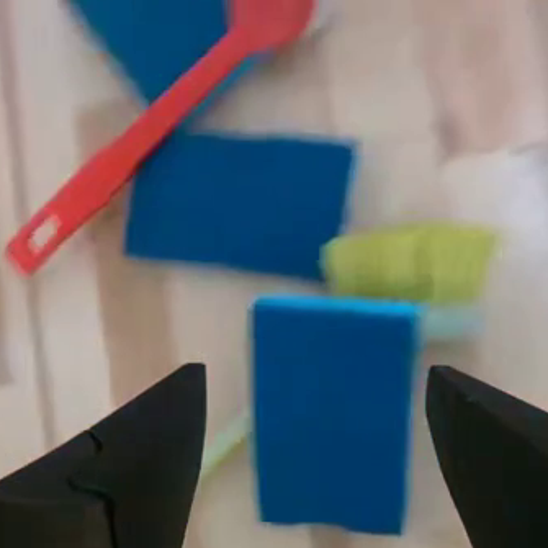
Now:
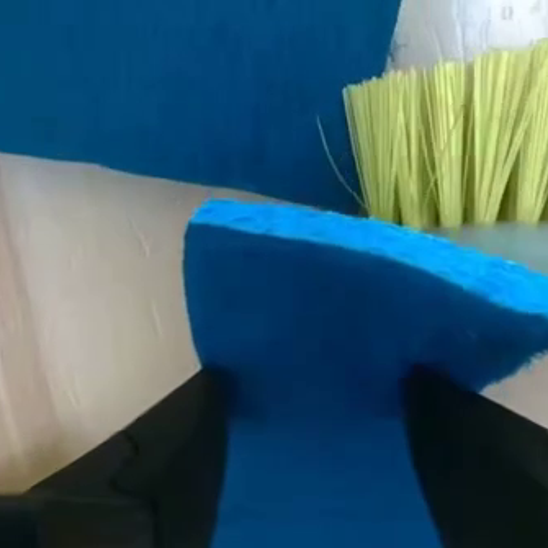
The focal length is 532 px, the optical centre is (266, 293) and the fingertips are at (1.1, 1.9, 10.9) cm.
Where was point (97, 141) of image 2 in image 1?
[215, 258]
